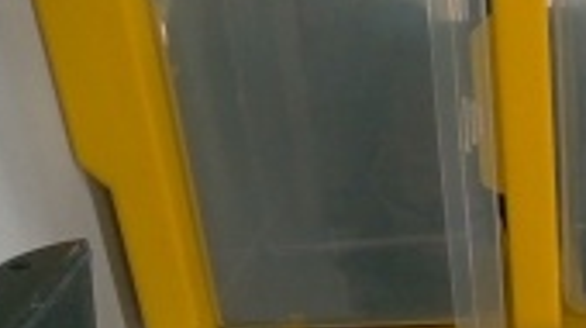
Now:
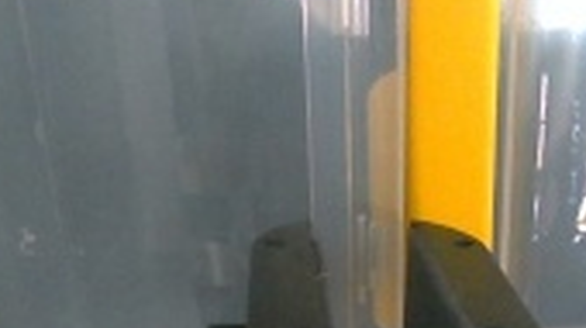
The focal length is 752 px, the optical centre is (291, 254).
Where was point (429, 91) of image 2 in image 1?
[508, 28]
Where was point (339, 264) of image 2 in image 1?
[459, 138]
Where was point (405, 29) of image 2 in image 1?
out of view
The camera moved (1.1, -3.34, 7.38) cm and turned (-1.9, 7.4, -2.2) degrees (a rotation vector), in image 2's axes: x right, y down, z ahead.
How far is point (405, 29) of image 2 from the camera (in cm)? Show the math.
Match in image 1: out of view, so can't triangulate
Estimated depth ~ 7.8 cm
